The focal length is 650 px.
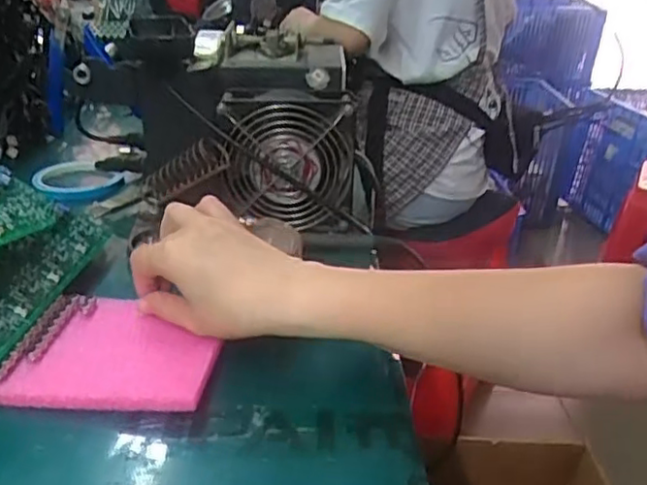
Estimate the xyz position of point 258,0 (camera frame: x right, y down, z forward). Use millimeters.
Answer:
(-130, -479, 1319)

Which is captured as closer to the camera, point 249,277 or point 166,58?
point 249,277

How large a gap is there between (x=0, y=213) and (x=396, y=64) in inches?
31.44

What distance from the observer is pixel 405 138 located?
3.641ft

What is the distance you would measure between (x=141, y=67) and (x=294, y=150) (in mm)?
147

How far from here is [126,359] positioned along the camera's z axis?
404 mm

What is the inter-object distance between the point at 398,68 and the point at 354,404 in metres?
0.818

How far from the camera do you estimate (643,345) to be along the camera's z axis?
1.203 feet

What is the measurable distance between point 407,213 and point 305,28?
369 mm

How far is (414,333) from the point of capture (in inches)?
15.55

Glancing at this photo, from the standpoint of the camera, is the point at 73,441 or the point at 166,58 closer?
the point at 73,441

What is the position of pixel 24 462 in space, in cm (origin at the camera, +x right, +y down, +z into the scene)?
(-16.4, 12.0, 34.3)

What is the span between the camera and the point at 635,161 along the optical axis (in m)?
2.070

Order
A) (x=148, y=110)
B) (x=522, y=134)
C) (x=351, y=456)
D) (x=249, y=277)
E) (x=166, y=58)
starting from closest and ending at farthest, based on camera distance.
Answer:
(x=351, y=456), (x=249, y=277), (x=166, y=58), (x=148, y=110), (x=522, y=134)

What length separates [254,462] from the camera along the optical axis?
349mm

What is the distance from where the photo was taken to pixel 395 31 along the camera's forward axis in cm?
104.8

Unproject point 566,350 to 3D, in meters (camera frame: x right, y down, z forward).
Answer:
(0.143, 0.064, 0.380)

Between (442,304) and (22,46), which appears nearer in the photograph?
(442,304)

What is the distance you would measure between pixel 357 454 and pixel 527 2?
2333 mm

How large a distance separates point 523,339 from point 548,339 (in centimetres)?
1.4

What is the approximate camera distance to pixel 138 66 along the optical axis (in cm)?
55.7

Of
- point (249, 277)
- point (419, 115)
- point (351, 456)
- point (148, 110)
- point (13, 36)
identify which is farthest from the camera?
point (419, 115)

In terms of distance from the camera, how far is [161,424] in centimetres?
37.2
